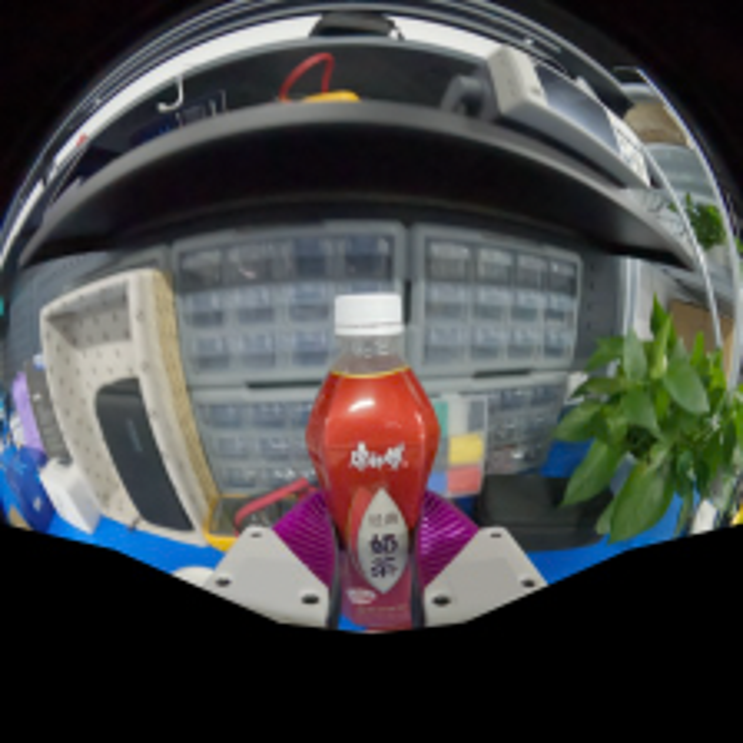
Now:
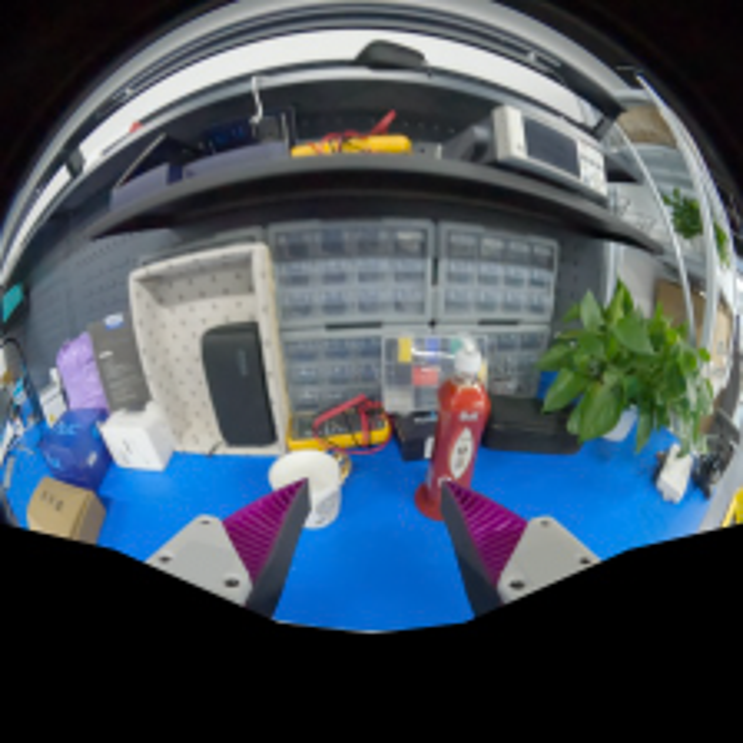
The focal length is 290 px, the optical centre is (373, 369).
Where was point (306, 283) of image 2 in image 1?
[219, 323]
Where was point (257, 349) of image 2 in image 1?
[144, 421]
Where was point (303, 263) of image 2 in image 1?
[214, 294]
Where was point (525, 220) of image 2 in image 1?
[532, 233]
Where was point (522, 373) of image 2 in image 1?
[531, 436]
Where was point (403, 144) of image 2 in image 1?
[345, 101]
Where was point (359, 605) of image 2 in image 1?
out of view
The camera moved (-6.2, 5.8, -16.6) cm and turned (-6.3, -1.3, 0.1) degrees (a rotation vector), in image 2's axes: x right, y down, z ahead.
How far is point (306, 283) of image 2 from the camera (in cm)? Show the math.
In image 1: (219, 323)
Lens distortion: too large to triangulate
Depth ≈ 46.4 cm
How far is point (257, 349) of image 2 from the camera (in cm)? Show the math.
In image 1: (144, 421)
Lens distortion: too large to triangulate
Depth ≈ 40.7 cm
